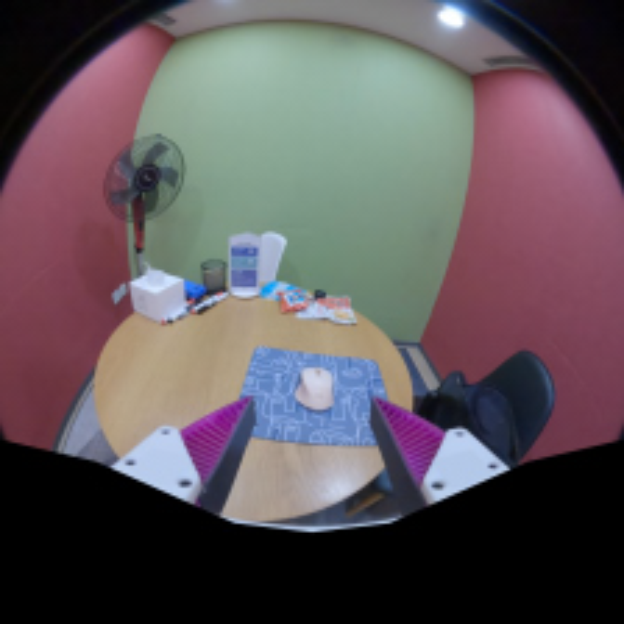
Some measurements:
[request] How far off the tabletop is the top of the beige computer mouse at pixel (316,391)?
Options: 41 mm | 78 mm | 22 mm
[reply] 41 mm
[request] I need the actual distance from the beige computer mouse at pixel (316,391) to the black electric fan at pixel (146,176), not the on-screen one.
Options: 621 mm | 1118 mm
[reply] 1118 mm
